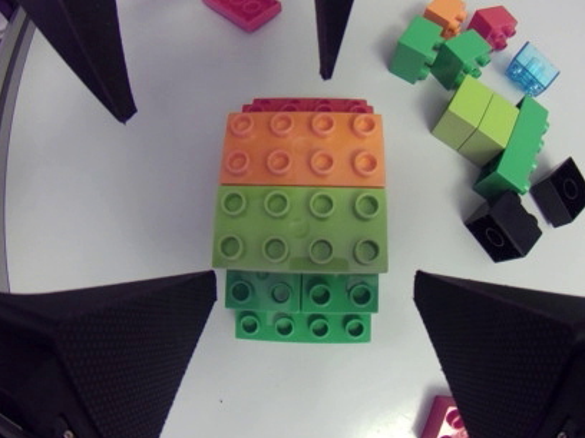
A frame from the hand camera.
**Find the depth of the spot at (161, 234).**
Roughly 0.179 meters.

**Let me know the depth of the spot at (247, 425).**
About 0.153 meters from the camera.

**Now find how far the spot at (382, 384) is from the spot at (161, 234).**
Roughly 0.147 meters.

